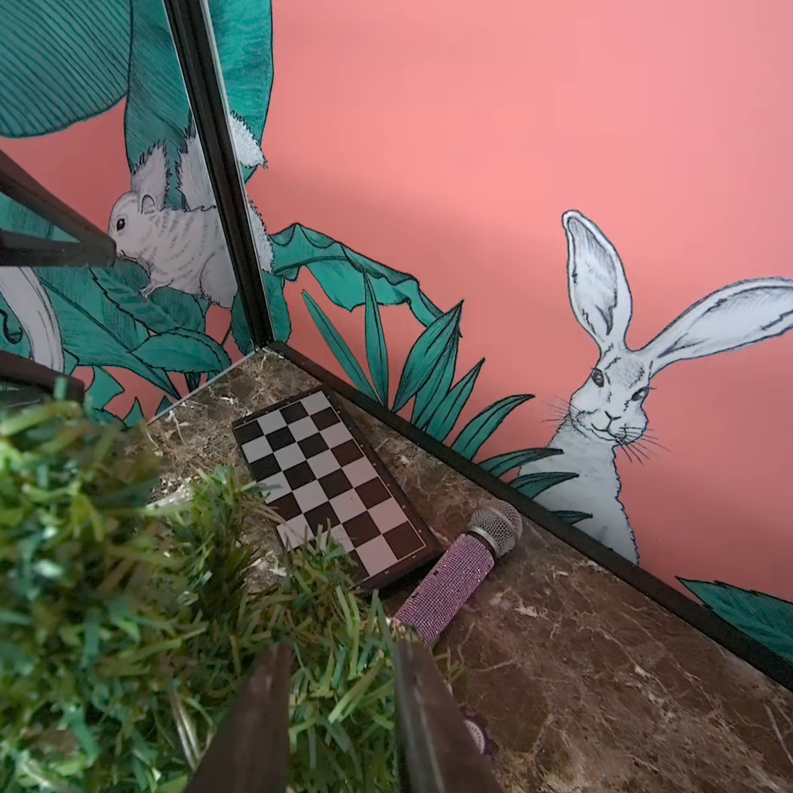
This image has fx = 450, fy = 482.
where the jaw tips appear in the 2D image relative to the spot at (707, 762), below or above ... above
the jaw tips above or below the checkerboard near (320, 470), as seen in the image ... below
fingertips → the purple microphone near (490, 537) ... 15 inches
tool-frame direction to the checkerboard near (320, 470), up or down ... down
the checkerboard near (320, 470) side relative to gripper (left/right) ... left
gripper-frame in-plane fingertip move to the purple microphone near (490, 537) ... right: 6 inches, down: 8 inches
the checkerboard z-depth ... 21 inches
